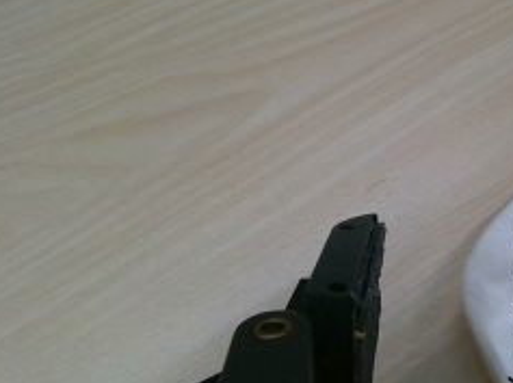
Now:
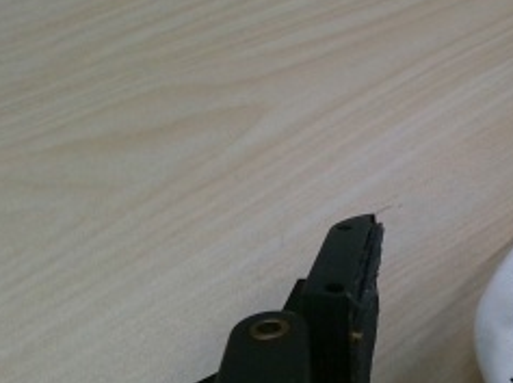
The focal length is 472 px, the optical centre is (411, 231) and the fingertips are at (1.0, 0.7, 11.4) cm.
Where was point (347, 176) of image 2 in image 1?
[345, 153]
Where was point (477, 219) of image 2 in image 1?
[468, 189]
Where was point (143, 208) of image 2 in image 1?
[156, 186]
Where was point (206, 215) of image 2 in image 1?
[214, 190]
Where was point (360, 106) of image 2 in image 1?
[357, 89]
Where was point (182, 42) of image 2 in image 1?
[189, 35]
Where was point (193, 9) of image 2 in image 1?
[199, 5]
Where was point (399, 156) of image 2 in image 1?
[394, 134]
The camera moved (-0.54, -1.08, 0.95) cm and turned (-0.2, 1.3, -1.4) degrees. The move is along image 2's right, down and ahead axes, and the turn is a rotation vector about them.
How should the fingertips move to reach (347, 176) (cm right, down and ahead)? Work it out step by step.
In image 1: (345, 153)
Lens distortion: small
Without the rotation = (345, 153) rotated by (0.2, -1.3, 1.4) degrees = (336, 149)
Disparity in y = 149 - 176 = -27 px
Pixels from centre = 149 - 231 = -82 px
Depth = (focal length × move down - pixels from centre × move ahead) / disparity = (472 × (-1.08) - (-82) × 0.95) / (-27) = (-509.76 - (-77.9)) / (-27) = -431.86 / (-27) = 16.0 cm
Right of the camera = (x - centre x) × depth / focal length = (347 - 411) × 16.0 / 472 = -2.2 cm
Down from the camera = (y - centre y) × depth / focal length = (176 - 231) × 16.0 / 472 = -1.9 cm
From the fingertips = (right, down, depth) - fingertips = (-2.2, -1.9, 16.0) - (1.0, 0.7, 11.4) = (-3.2, -2.6, 4.6) cm
Between the fingers? no
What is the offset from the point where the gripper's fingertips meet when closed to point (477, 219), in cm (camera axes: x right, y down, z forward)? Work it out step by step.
In image 1: (468, 189)
Lens distortion: small
Without the rotation = (468, 189) rotated by (0.2, -1.3, 1.4) degrees = (458, 189)
Disparity in y = 189 - 219 = -30 px
Pixels from centre = 189 - 231 = -42 px
Depth = (focal length × move down - pixels from centre × move ahead) / disparity = (472 × (-1.08) - (-42) × 0.95) / (-30) = (-509.76 - (-39.9)) / (-30) = -469.86 / (-30) = 15.7 cm
Right of the camera = (x - centre x) × depth / focal length = (477 - 411) × 15.7 / 472 = 2.2 cm
Down from the camera = (y - centre y) × depth / focal length = (219 - 231) × 15.7 / 472 = -0.4 cm
From the fingertips = (right, down, depth) - fingertips = (2.2, -0.4, 15.7) - (1.0, 0.7, 11.4) = (1.2, -1.1, 4.3) cm
Between the fingers? no
